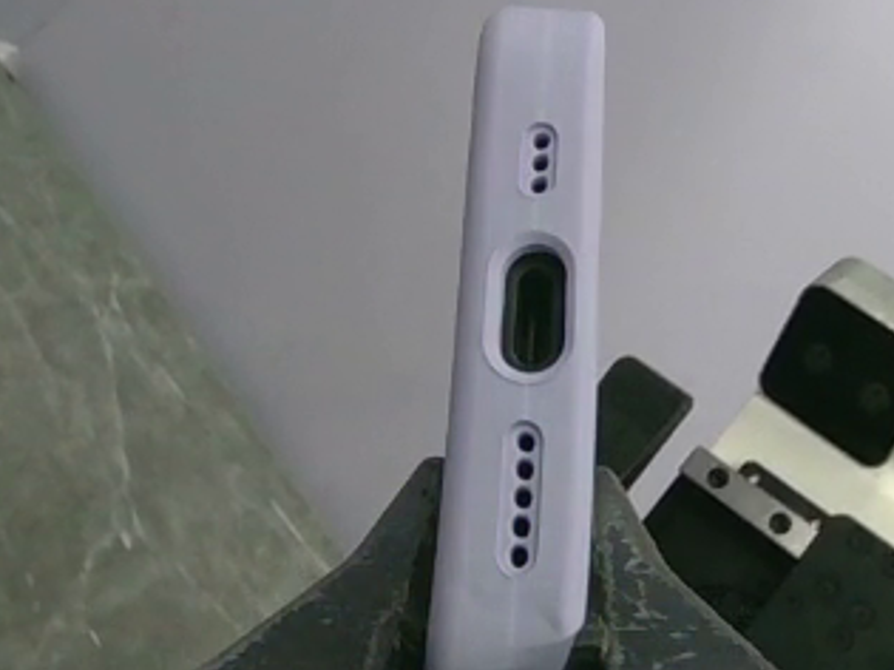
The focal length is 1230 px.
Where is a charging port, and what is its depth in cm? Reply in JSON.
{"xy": [529, 330], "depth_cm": 10.6}
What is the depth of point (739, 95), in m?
0.804
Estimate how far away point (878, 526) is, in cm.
32.0
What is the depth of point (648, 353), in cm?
82.2
